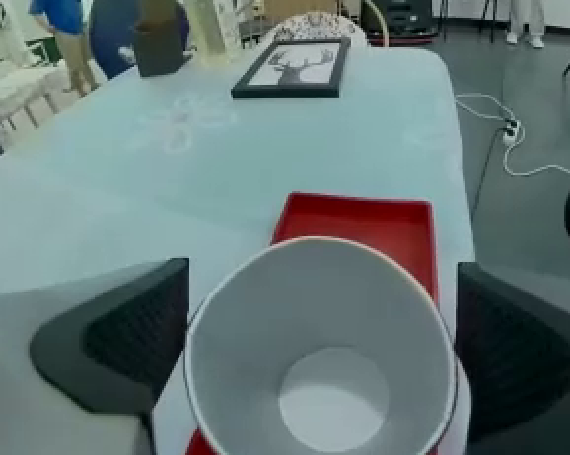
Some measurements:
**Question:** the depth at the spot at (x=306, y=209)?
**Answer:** roughly 219 mm

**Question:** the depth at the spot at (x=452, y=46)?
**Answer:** roughly 1874 mm

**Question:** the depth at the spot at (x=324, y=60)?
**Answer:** roughly 390 mm

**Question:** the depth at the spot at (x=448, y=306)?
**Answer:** roughly 169 mm

